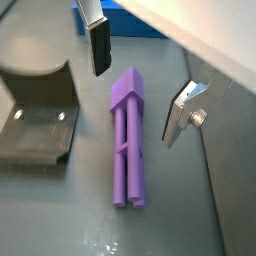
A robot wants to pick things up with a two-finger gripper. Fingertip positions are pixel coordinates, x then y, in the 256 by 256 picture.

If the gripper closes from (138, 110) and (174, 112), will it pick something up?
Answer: No

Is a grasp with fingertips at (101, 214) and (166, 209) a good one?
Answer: No

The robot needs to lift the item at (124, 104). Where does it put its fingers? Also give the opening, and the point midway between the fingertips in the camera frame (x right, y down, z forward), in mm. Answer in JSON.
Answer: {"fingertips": [[108, 138], [148, 138]], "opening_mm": 60, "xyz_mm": [5, 12, 235]}

